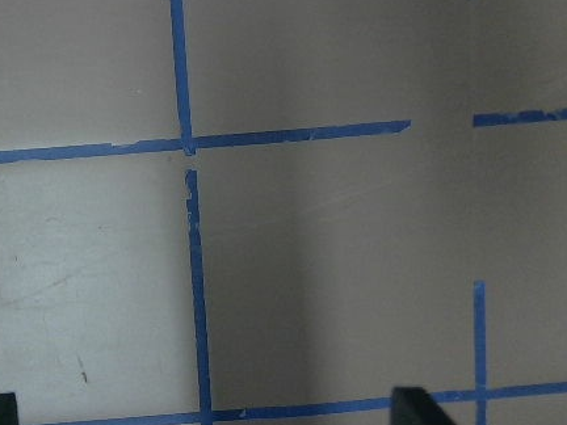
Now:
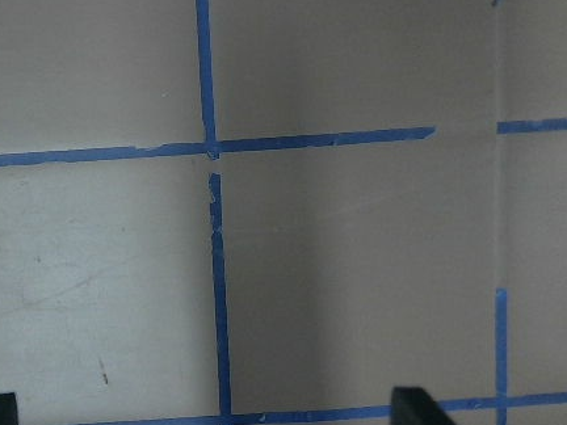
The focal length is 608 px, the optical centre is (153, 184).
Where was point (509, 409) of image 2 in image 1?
[489, 402]
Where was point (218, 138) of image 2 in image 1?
[194, 134]
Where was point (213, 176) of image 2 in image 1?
[189, 172]
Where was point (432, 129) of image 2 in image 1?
[408, 122]
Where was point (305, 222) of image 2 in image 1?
[282, 217]
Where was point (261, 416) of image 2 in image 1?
[242, 412]
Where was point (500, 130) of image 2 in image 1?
[476, 123]
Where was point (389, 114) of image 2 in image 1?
[365, 108]
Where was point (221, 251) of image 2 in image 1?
[199, 247]
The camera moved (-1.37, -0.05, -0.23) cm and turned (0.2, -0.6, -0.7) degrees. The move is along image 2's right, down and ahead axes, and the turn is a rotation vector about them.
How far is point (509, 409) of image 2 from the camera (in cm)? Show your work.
Match in image 1: (489, 402)
Lens distortion: small
Without the rotation = (489, 402) rotated by (-0.2, 0.6, 0.7) degrees = (495, 410)
Parallax in x = 495 - 509 = -14 px
Pixels from centre = 495 - 153 = 342 px
Depth = (focal length · move right - pixels from centre · move ahead) / parallax = (608 · (-1.37) - 342 · (-0.23)) / (-14) = (-832.96 - (-78.66)) / (-14) = -754.3 / (-14) = 53.9 cm
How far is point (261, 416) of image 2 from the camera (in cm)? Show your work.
Match in image 1: (242, 412)
Lens distortion: small
Without the rotation = (242, 412) rotated by (-0.2, 0.6, 0.7) degrees = (246, 416)
Parallax in x = 246 - 261 = -15 px
Pixels from centre = 246 - 153 = 93 px
Depth = (focal length · move right - pixels from centre · move ahead) / parallax = (608 · (-1.37) - 93 · (-0.23)) / (-15) = (-832.96 - (-21.39)) / (-15) = -811.57 / (-15) = 54.1 cm
